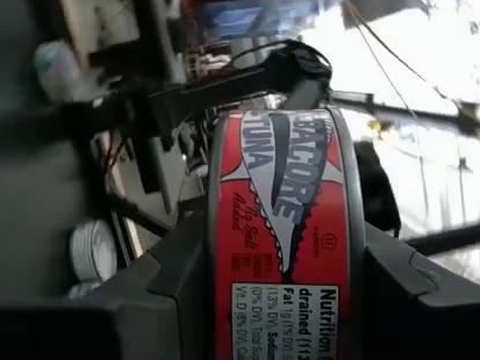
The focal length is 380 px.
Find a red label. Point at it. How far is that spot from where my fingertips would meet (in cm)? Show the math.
Where the fingertips would meet: at (269, 220), depth ≈ 11.0 cm
Red label: at (281, 227), depth ≈ 8.1 cm
Forward = object depth - fingertip depth = 8.1 - 11.0 = -2.9 cm
Right of the fingertips ≈ 0.0 cm
Down from the fingertips ≈ -0.3 cm
Distance = sqrt(forward^2 + right^2 + down^2) = sqrt((-2.9)^2 + 0.0^2 + (-0.3)^2) = 2.9 cm
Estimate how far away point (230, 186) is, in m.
0.086
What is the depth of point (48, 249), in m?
0.435
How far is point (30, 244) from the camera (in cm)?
40.1
